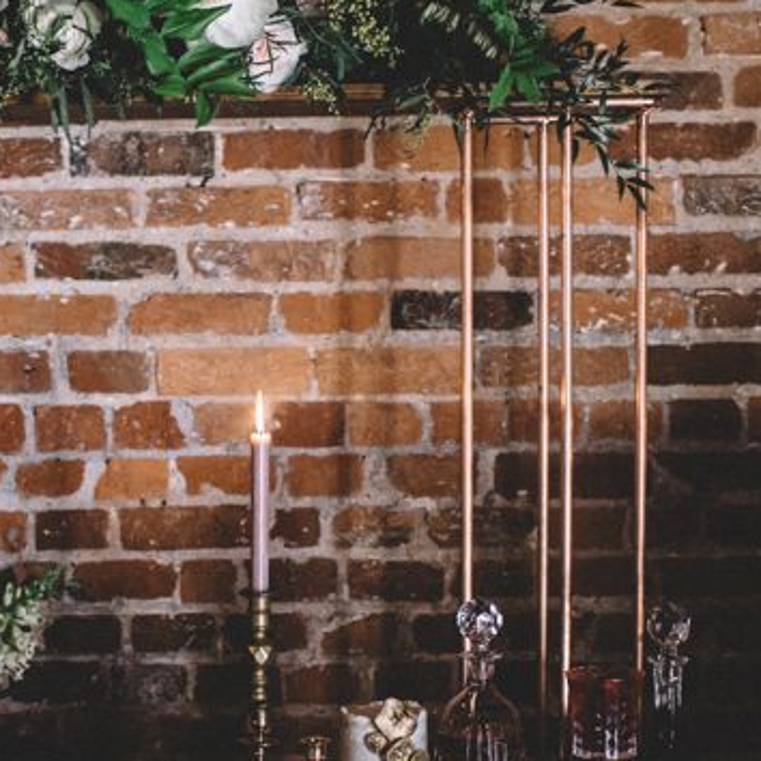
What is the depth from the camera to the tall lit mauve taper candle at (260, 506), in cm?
169.9
